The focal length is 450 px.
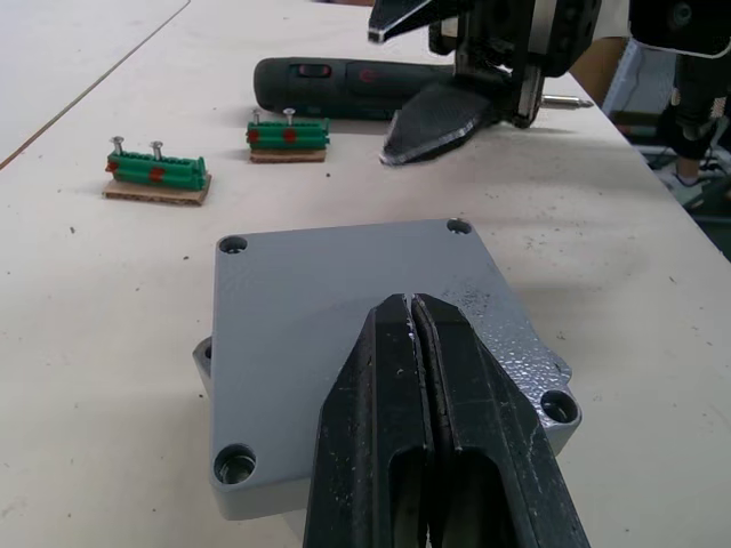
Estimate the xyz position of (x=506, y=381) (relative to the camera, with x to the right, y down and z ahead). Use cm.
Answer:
(2.2, 1.7, 7.0)

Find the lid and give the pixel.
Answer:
(344, 343)

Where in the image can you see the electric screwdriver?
(353, 87)

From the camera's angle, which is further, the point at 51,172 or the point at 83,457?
the point at 51,172

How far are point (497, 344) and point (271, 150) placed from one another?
0.650 feet

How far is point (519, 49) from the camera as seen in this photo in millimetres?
169

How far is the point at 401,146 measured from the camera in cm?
14.4

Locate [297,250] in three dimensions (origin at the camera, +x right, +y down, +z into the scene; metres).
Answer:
(-0.019, -0.006, 0.125)

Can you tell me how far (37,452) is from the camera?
0.131 metres

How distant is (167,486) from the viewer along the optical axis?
0.127m

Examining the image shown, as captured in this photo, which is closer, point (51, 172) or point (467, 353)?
point (467, 353)

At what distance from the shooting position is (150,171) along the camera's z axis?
22.1cm

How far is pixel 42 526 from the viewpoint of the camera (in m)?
0.118

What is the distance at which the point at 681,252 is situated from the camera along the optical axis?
0.230 meters

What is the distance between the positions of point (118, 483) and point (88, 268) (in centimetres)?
9.7

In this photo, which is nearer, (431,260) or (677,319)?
(431,260)

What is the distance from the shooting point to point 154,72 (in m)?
0.336

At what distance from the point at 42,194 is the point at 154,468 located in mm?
163

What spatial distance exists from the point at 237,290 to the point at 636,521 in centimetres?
13.3
